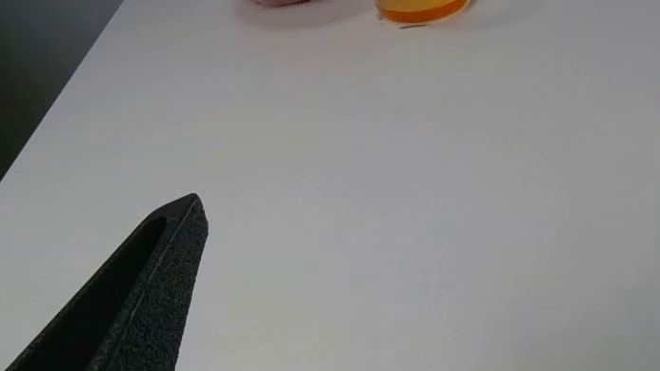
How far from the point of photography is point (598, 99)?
0.34 metres

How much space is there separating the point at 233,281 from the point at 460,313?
11.3 cm

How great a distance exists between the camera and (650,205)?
27.3 centimetres

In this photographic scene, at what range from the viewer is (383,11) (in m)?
0.46

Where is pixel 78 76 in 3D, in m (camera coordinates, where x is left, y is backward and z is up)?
(0.191, -0.507, 0.083)

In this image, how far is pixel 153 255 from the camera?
0.336 ft

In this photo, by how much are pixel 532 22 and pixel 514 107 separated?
97 millimetres

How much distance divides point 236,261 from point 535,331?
15.1 centimetres

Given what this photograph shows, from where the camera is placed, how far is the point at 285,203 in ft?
1.11

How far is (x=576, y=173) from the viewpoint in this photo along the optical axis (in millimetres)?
301

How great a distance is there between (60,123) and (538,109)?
32.9 cm

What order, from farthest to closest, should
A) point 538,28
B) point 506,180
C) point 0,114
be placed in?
point 0,114 → point 538,28 → point 506,180

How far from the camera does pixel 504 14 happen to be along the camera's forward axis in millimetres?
432

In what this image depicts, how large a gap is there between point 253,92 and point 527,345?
26.7cm

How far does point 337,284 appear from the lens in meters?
0.28

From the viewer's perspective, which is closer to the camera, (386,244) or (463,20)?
(386,244)

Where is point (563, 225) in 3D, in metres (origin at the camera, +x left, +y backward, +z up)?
(-0.110, -0.277, -0.019)

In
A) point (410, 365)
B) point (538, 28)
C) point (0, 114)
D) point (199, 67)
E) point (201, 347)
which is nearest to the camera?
point (410, 365)

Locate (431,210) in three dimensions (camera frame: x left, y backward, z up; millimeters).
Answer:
(-52, -307, -13)

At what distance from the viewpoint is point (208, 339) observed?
281 millimetres

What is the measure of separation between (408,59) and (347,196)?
5.23 inches

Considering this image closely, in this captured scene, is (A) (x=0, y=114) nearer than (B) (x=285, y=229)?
No

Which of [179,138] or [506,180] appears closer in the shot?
[506,180]
